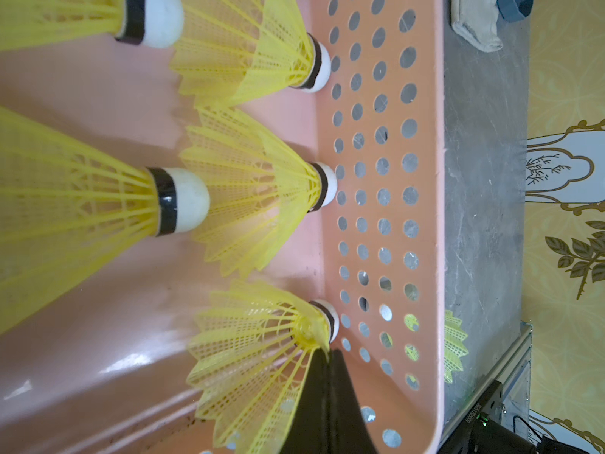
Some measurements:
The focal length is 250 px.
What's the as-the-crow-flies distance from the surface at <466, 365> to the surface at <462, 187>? The vector from the surface at <466, 365> to the surface at <462, 187> has a length of 22.7 cm.
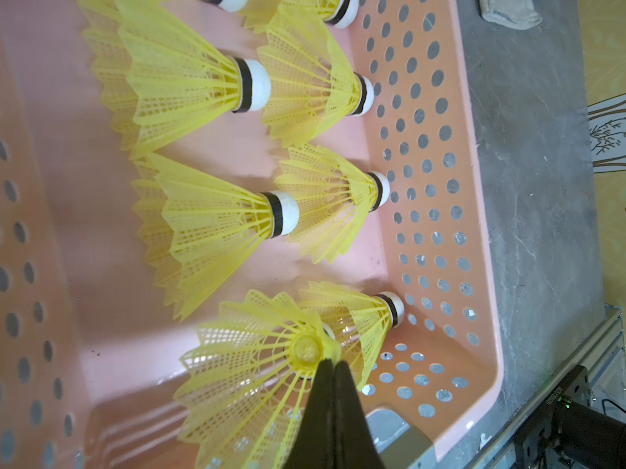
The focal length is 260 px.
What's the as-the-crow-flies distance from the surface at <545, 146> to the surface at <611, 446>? The vector from the surface at <545, 146> to the surface at <611, 446> has a length of 34.5 cm.
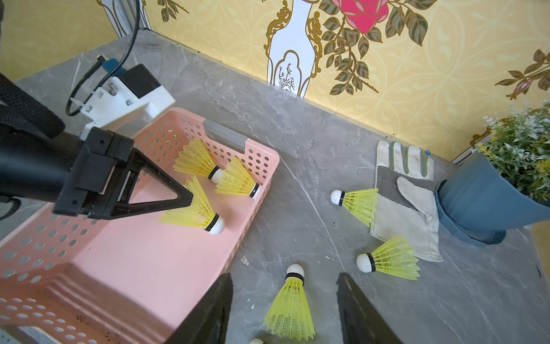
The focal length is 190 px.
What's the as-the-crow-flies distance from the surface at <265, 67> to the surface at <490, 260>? The vector from the surface at <265, 67> to the surface at <490, 260> has a length of 65.3 cm.
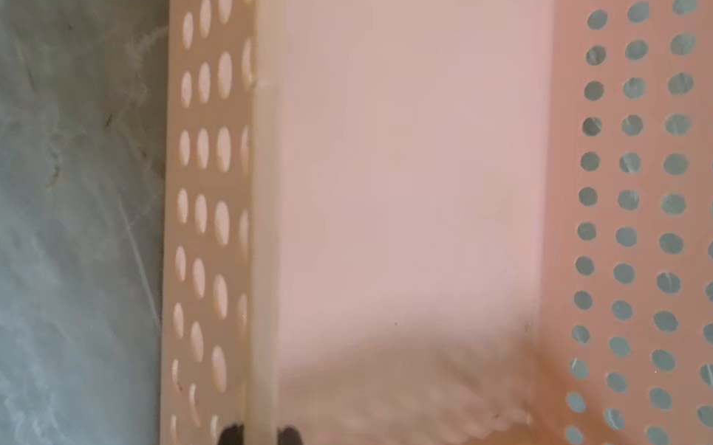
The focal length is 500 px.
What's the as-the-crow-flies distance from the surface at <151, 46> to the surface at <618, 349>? The vector from the surface at <151, 46> to the surface at <618, 349> has a length of 22.6 cm.
